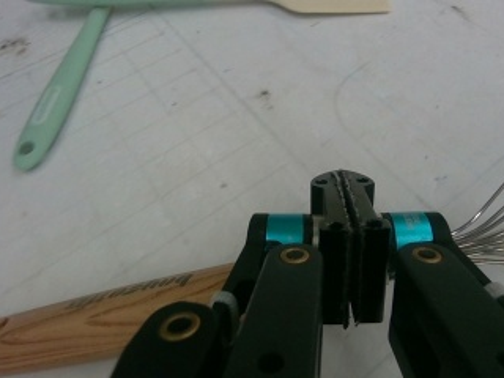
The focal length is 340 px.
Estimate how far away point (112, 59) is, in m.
0.184
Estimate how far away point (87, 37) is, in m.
0.185
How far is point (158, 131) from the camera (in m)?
0.156
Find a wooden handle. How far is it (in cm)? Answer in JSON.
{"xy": [74, 331], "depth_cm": 10.7}
